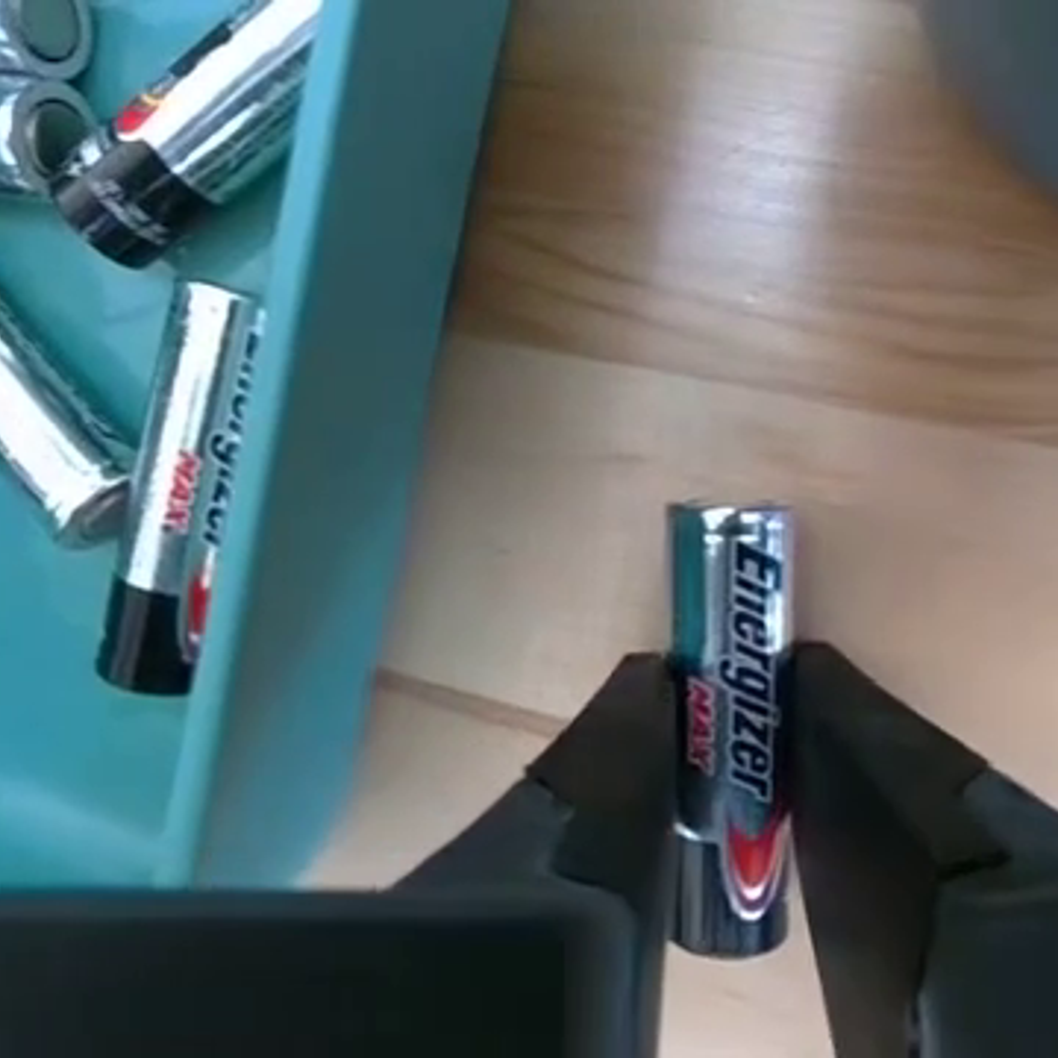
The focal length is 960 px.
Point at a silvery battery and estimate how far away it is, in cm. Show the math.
Position in the image: (730, 721)
Opposite edges: (730, 506), (730, 956)
Apparent span = 956 - 506 = 450 px
Physical span: about 4.5 cm
Depth = focal length * physical span / apparent span = 960 * 4.5 / 450 = 9.6 cm
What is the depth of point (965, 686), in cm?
10.0
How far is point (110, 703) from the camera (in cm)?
12.0
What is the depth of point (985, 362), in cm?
9.6
